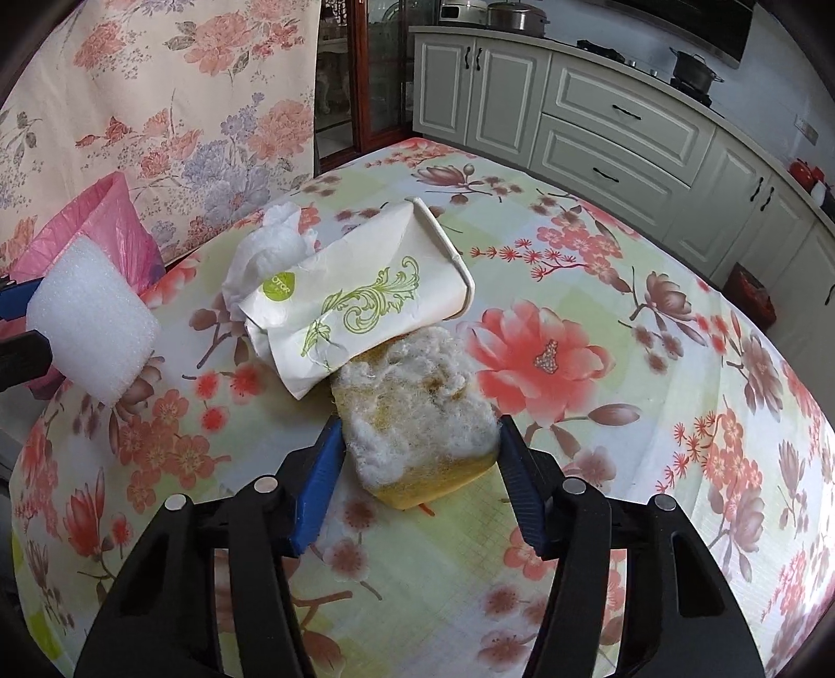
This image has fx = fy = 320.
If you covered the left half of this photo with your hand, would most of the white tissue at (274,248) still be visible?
No
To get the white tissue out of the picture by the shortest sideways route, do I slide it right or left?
Left
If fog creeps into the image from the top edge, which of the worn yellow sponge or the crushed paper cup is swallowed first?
The crushed paper cup
